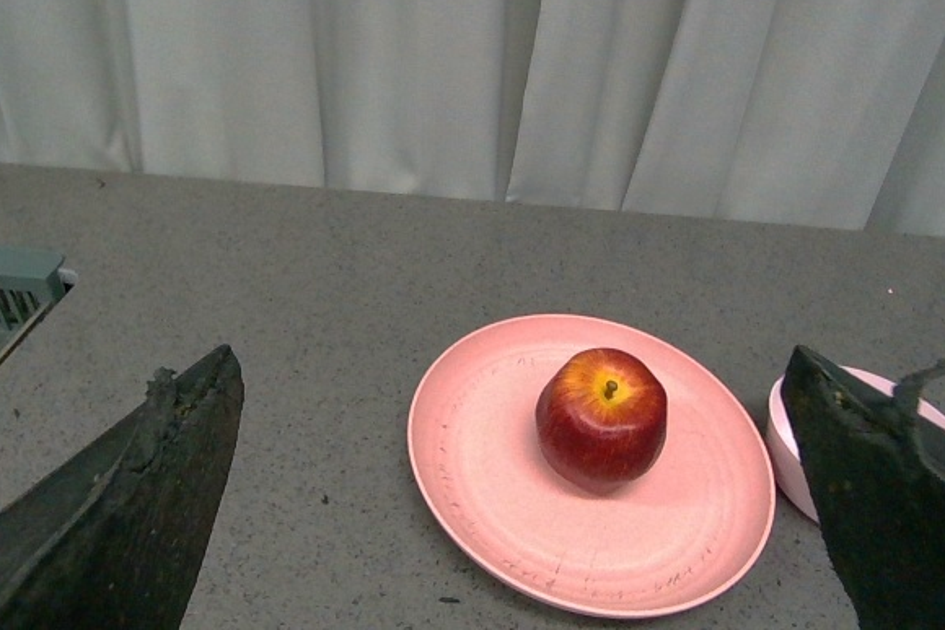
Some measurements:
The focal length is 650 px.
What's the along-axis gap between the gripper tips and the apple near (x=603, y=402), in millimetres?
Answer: Roughly 203 mm ahead of the tips.
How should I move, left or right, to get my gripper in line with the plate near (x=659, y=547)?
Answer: Right, I think.
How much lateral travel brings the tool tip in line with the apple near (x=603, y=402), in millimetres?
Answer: My estimate is 82 mm right.
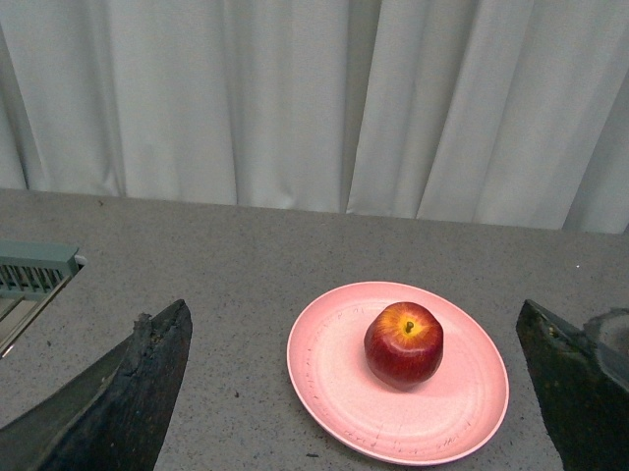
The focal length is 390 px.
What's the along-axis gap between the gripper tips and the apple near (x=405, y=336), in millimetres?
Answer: Roughly 199 mm ahead of the tips.
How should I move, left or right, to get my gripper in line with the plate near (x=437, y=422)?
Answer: Right, I think.
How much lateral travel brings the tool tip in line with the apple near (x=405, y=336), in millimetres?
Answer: My estimate is 77 mm right.
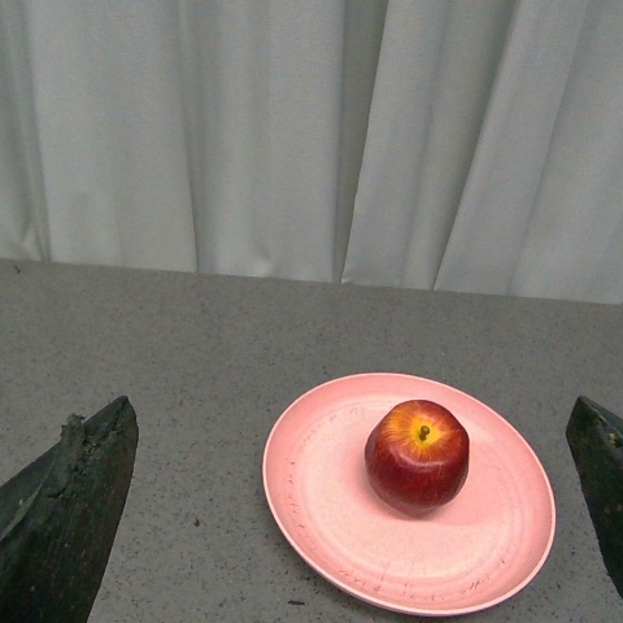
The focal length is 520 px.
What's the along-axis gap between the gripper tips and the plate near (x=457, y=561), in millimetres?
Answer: Roughly 158 mm ahead of the tips.
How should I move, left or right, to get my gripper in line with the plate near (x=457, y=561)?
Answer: Right, I think.
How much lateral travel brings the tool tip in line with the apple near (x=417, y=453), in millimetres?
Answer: My estimate is 74 mm right.
